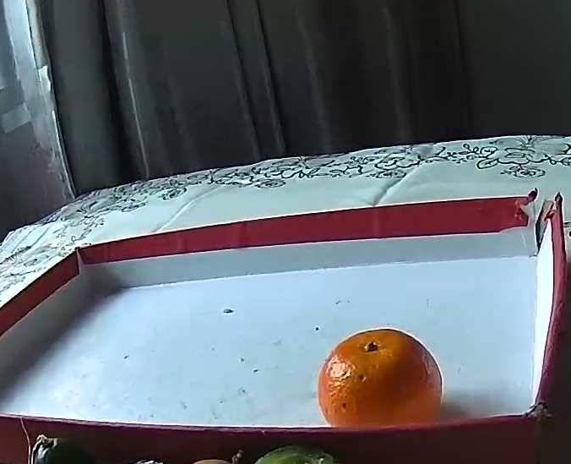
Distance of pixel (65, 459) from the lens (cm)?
20.7 cm.

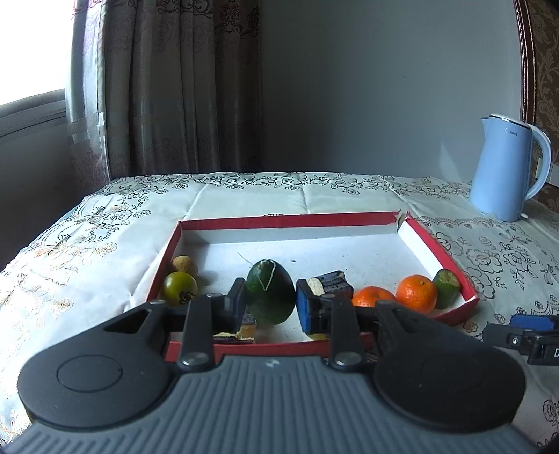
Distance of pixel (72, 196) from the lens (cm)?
62.3 cm.

